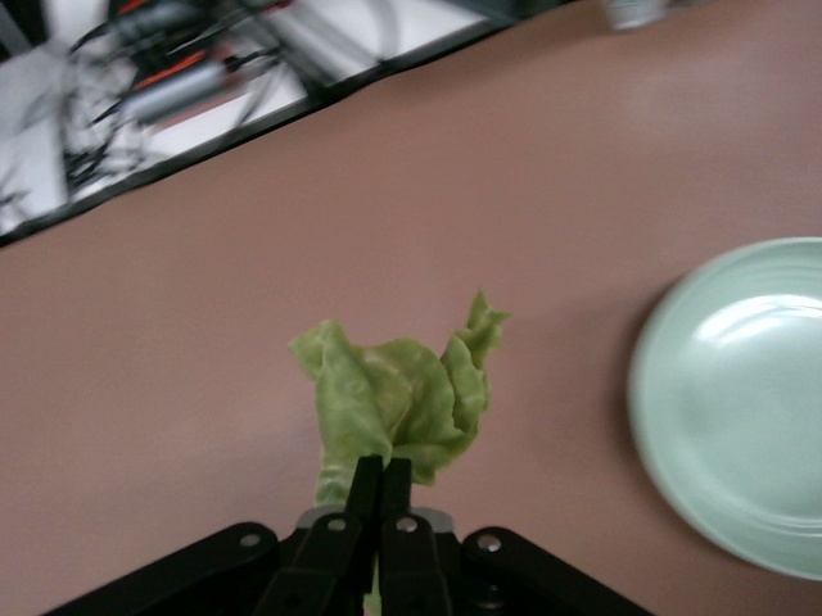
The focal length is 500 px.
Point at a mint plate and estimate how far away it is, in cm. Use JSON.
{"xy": [745, 411], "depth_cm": 30.0}
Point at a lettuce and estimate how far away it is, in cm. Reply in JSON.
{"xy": [398, 398], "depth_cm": 16.5}
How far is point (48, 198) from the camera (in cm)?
44.1
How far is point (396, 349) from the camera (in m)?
0.171
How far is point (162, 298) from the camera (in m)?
0.406
